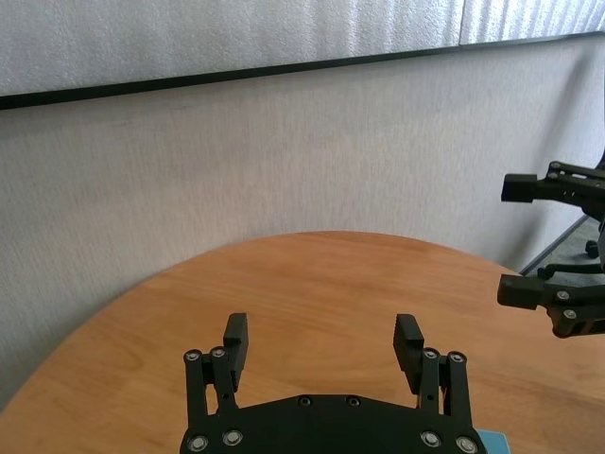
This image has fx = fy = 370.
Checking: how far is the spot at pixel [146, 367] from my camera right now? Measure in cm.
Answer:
36.9 centimetres
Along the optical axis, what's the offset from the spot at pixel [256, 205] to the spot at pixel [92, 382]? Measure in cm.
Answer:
-23.9 centimetres
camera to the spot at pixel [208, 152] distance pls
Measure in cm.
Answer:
50.9 centimetres
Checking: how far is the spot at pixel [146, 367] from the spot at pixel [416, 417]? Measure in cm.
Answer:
33.0 centimetres
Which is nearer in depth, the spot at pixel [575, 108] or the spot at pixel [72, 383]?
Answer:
the spot at pixel [72, 383]
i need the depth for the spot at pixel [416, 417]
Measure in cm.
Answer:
10.8 centimetres
